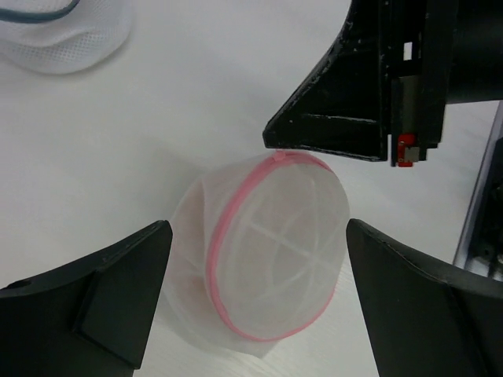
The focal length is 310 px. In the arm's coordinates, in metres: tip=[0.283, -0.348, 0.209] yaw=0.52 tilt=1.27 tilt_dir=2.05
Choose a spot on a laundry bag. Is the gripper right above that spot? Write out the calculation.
Laundry bag: at (259, 224)
Spot straight below the gripper: (246, 256)
Error right in the picture ≈ 0.008 m
Error up in the picture ≈ 0.021 m
Picture right, in the arm's axes = (cos(yaw), sin(yaw)) = (cos(0.52), sin(0.52)) = (0.868, 0.497)
Picture up, in the arm's axes = (-sin(yaw), cos(yaw)) = (-0.497, 0.868)
Move = error right × picture right + error up × picture up = 0.008 × (0.868, 0.497) + 0.021 × (-0.497, 0.868) = (-0.003, 0.022) m
Goal = tip + move = (0.283, -0.348) + (-0.003, 0.022) = (0.280, -0.326) m
Length of the move = √((-0.003)² + 0.022²) = 0.022 m
Lined up (within 0.02 m)? 0.022 ≥ 0.02, so no
